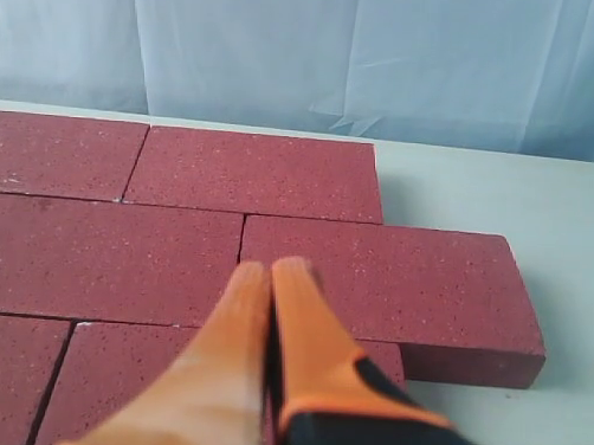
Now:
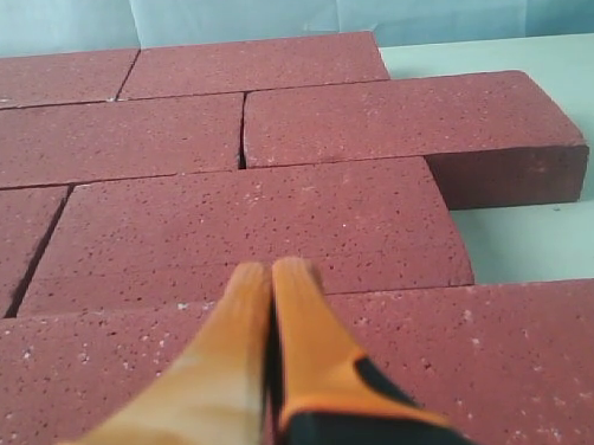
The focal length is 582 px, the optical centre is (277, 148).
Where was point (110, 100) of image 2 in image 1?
[116, 200]
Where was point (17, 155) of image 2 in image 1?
[23, 267]
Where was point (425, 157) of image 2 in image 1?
[400, 346]
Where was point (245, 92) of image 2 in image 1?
[245, 215]
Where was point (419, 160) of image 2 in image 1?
[394, 349]
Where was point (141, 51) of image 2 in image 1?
[150, 129]
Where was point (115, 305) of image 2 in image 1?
out of view
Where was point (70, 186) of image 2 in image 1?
[72, 323]
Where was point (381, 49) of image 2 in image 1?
[380, 140]
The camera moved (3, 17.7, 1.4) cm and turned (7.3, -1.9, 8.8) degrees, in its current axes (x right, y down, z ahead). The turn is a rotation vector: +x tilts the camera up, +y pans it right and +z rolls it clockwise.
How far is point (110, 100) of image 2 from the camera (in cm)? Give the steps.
Same point in image 1: (116, 200)
Lens distortion: small
With the camera's turn undone = (116, 200) rotated by (-7.3, 1.9, -8.8) degrees = (149, 298)
Parallax in y = 298 - 100 = 198 px
Pixels from centre = 298 - 148 = 150 px
Depth = (focal length * move down - pixels from centre * move ahead) / parallax = (582 * 17.7 - 150 * 1.4) / 198 = (10301.4 - 210) / 198 = 10091.4 / 198 = 51.0 cm
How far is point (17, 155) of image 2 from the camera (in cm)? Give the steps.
Same point in image 1: (23, 267)
Lens distortion: small
With the camera's turn undone = (23, 267) rotated by (-7.3, 1.9, -8.8) degrees = (64, 382)
Parallax in y = 382 - 155 = 227 px
Pixels from centre = 382 - 148 = 234 px
Depth = (focal length * move down - pixels from centre * move ahead) / parallax = (582 * 17.7 - 234 * 1.4) / 227 = (10301.4 - 327.6) / 227 = 9973.8 / 227 = 43.9 cm
